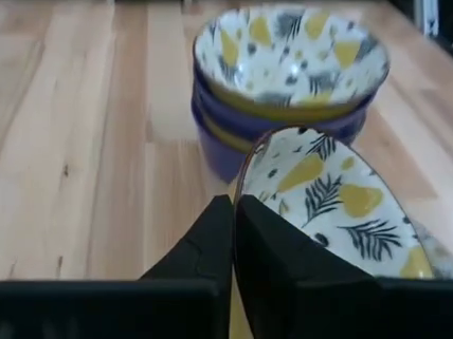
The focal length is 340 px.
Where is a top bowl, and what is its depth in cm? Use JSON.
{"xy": [293, 63], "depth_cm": 26.6}
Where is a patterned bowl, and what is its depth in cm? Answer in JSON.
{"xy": [305, 174], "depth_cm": 16.2}
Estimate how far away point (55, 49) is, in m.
0.378
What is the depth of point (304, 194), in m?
0.164
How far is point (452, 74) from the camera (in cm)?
38.6
